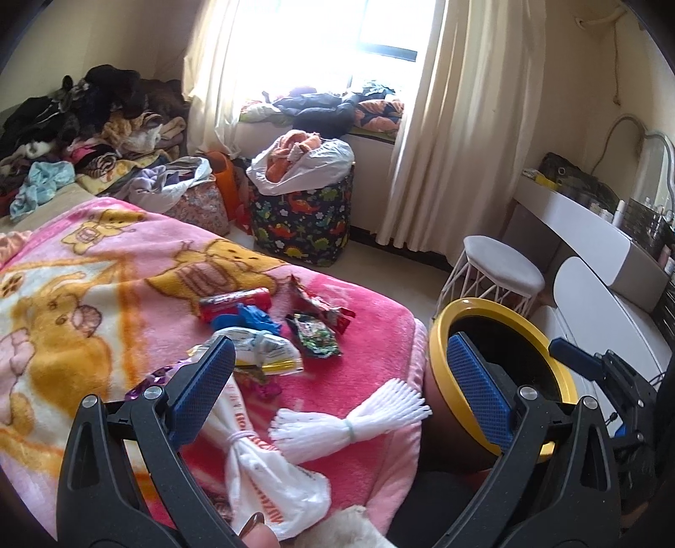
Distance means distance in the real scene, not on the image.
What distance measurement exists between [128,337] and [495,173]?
4.626 feet

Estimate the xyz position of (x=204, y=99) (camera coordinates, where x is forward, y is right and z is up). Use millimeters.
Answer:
(1281, -882, 1114)

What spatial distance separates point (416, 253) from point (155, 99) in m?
1.949

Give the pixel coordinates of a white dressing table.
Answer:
(590, 227)

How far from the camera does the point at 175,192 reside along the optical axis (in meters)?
1.031

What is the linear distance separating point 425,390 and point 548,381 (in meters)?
0.239

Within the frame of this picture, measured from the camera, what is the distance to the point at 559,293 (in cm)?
61.6

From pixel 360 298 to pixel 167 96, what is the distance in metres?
1.841

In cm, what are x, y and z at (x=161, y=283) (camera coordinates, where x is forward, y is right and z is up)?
(29.3, -23.9, -2.2)

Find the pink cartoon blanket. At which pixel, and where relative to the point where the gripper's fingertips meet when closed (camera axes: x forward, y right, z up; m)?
[126, 295], offset (0.133, -0.285, -0.002)

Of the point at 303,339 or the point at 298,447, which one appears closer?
the point at 298,447

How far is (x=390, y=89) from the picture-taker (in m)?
1.268

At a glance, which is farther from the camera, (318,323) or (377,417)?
(318,323)

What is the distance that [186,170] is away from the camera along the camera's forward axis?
1.155 metres

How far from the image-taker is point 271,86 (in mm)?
1638

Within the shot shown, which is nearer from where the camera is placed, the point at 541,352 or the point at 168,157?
the point at 541,352

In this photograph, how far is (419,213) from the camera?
1.292m

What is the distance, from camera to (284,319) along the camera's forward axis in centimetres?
32.4

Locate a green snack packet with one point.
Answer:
(317, 337)

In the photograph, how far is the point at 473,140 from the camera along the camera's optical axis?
106.9 centimetres

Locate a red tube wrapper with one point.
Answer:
(233,301)

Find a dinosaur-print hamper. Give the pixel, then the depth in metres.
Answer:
[303, 223], 1.175 metres

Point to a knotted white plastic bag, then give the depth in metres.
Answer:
(261, 476), 0.117 metres
